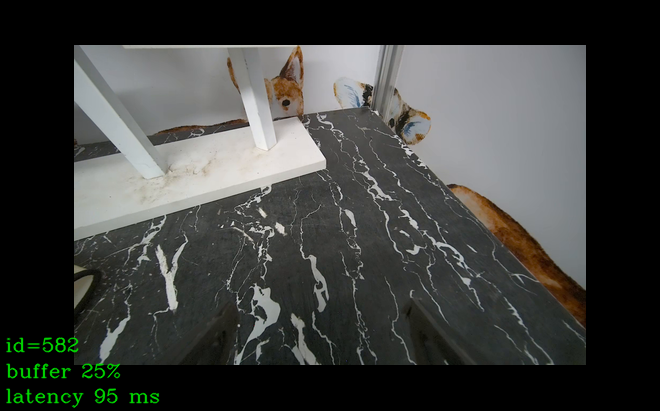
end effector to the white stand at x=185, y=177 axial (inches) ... 7.1
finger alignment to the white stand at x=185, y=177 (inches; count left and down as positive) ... 7.7, -0.4
